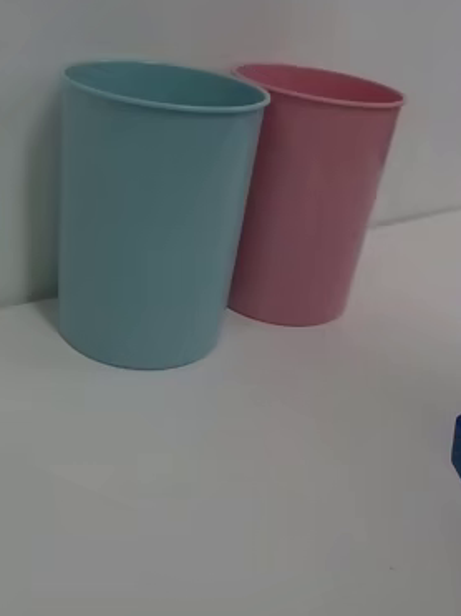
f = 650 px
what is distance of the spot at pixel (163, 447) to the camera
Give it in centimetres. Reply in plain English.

The distance from the camera to the spot at pixel (163, 447) is 47 centimetres.

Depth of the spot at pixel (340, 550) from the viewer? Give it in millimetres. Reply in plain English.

Relative to the camera, the spot at pixel (340, 550) sits at a depth of 406 millimetres.

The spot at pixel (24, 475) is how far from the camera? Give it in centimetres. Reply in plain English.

From the viewpoint of this photo, the spot at pixel (24, 475) is 43 centimetres away.

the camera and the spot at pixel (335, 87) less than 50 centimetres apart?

no

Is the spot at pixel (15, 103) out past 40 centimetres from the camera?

yes

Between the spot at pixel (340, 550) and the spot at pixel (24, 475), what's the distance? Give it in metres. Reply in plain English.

The segment joining the spot at pixel (340, 550) and the spot at pixel (24, 475) has a length of 0.20 metres.

